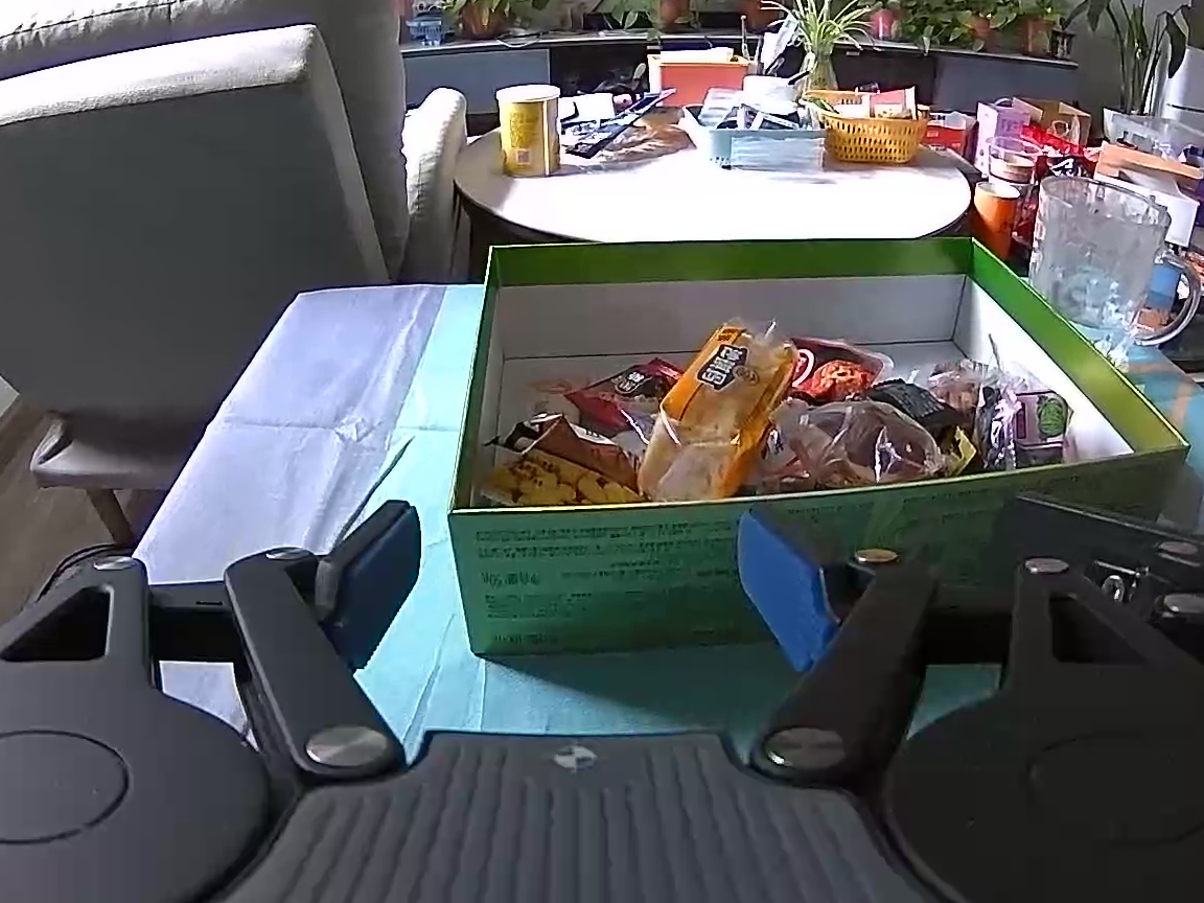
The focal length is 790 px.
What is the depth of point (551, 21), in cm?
245.3
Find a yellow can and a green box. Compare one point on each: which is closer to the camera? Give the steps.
Yellow can: pixel (528, 129), depth ≈ 103.1 cm
Green box: pixel (663, 576), depth ≈ 23.8 cm
Comparison: 23.8 < 103.1
Answer: green box
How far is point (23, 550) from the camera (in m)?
0.97
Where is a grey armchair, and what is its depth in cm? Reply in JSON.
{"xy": [157, 179], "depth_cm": 57.8}
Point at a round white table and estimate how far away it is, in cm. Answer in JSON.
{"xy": [710, 200], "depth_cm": 94.5}
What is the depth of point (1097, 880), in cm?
3.7
